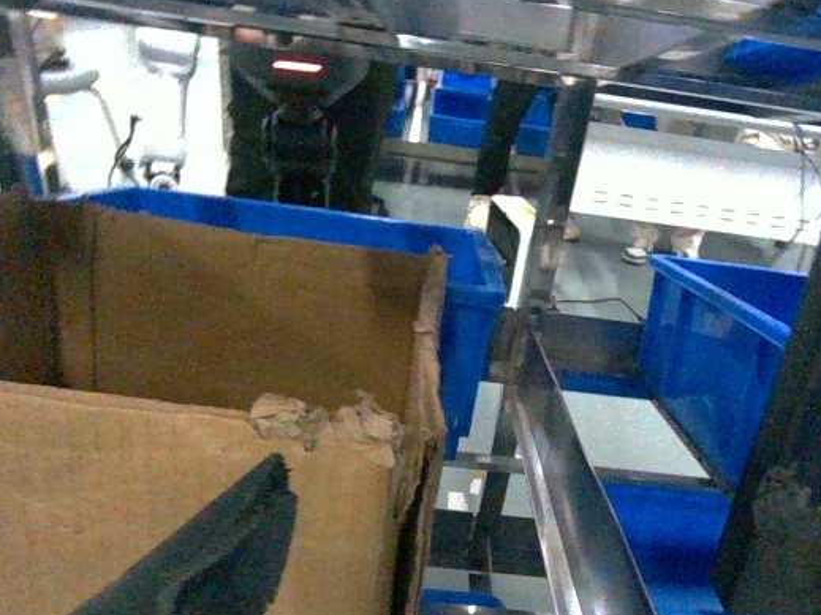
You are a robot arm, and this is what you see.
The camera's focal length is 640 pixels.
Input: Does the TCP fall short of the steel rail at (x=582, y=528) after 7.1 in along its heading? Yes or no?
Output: Yes.
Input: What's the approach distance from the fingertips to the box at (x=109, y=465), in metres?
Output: Roughly 0.078 m ahead of the tips.
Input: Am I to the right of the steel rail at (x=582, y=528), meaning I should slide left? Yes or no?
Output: No.
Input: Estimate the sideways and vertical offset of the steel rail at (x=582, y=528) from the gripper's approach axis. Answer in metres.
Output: The gripper should go 0.075 m right and 0.301 m down.
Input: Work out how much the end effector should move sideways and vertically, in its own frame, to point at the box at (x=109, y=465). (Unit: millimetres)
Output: To center the box at (x=109, y=465) on the tool axis, the gripper moves 127 mm left and 71 mm down.
